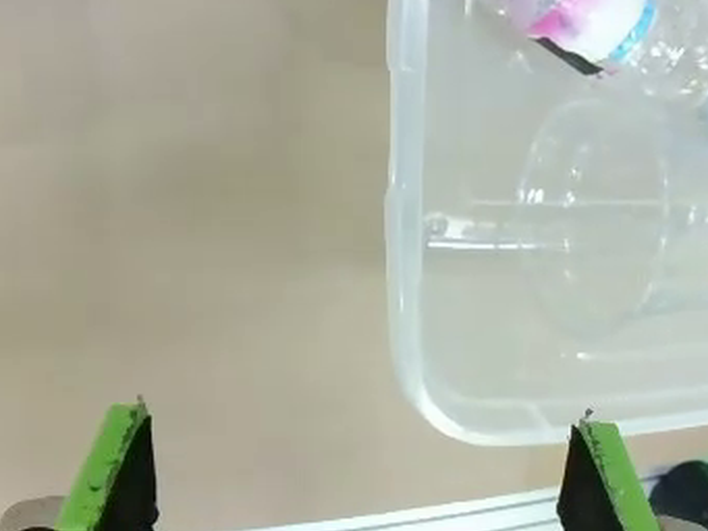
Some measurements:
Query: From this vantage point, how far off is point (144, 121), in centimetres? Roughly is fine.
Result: Roughly 37 centimetres from the viewpoint.
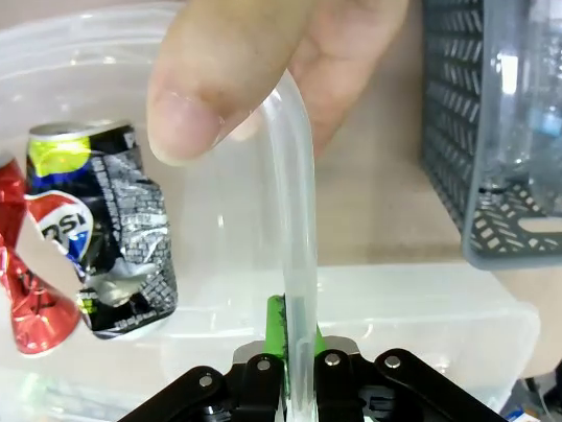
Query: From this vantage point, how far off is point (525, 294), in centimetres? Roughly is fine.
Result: Roughly 37 centimetres from the viewpoint.
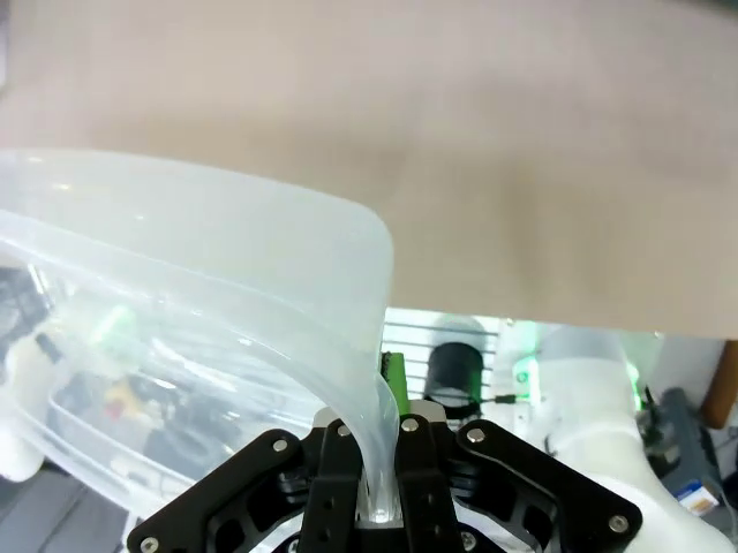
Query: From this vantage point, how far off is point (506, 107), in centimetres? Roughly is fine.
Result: Roughly 28 centimetres from the viewpoint.
